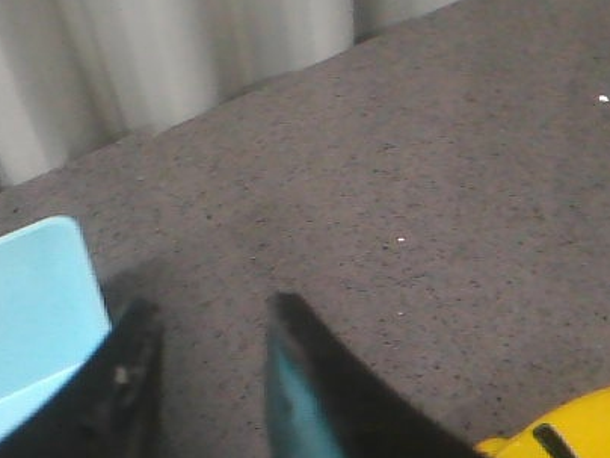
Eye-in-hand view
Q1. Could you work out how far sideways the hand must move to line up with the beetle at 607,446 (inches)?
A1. 6.2 in to the right

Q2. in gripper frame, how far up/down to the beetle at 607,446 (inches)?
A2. 5.2 in down

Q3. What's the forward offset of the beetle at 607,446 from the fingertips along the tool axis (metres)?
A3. approximately 0.138 m

